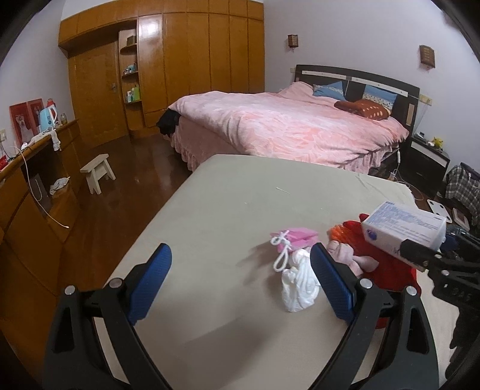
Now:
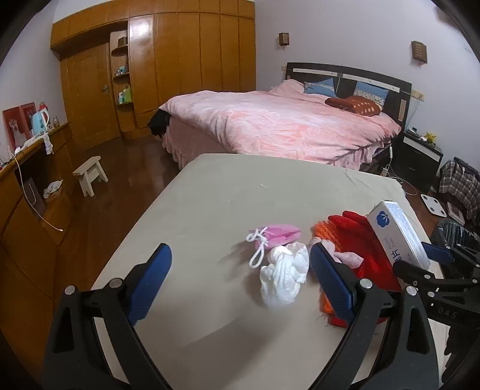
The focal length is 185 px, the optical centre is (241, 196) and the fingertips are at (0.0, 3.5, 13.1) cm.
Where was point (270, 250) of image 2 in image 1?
[291, 253]
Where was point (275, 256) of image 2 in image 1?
[297, 259]
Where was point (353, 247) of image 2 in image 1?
[369, 251]
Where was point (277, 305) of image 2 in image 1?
[298, 307]
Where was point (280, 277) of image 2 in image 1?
[303, 280]
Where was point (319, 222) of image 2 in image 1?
[336, 226]
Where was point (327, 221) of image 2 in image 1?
[343, 225]
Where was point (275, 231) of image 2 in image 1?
[296, 235]
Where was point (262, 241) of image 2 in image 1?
[286, 244]
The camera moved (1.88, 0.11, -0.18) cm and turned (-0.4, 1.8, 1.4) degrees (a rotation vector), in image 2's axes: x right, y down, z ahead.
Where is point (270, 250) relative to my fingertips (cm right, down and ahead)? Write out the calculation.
Match in image 1: (291, 253)
Lens distortion: too large to triangulate
Depth ≈ 19.6 cm
Right of the camera ≈ 3.1 cm
Down from the camera ≈ 5.9 cm
Offset = (right, down, depth) - fingertips = (3.1, 5.9, 19.6) - (0.0, 3.5, 13.1) = (3.1, 2.4, 6.5) cm
Between the fingers? no
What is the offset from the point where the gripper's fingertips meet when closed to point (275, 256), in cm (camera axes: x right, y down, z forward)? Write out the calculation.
Match in image 1: (297, 259)
Lens distortion: too large to triangulate
Depth ≈ 18.3 cm
Right of the camera ≈ 3.5 cm
Down from the camera ≈ 6.2 cm
Offset = (right, down, depth) - fingertips = (3.5, 6.2, 18.3) - (0.0, 3.5, 13.1) = (3.5, 2.7, 5.2) cm
Between the fingers? no
